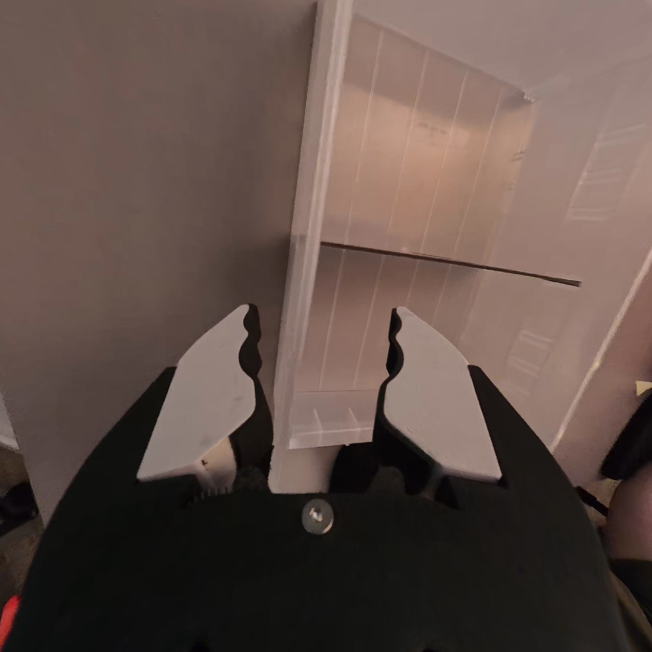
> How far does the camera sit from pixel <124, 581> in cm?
~4.3 centimetres.
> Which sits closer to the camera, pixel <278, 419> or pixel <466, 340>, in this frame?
Pixel <278, 419>.
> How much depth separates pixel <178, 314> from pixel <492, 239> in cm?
~5.5 centimetres.
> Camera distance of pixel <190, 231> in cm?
~17.7 centimetres.
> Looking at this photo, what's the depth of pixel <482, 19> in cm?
~17.2 centimetres.
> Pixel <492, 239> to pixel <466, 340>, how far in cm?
~9.7 centimetres.
